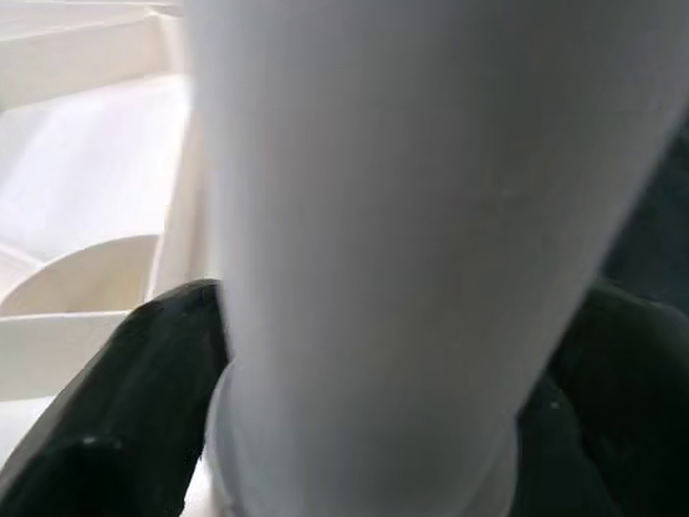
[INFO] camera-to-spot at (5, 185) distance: 8.5 inches.
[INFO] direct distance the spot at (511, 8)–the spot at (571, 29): 0.3 inches.
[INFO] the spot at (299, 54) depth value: 1.7 inches.
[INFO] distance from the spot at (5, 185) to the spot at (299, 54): 8.8 inches.
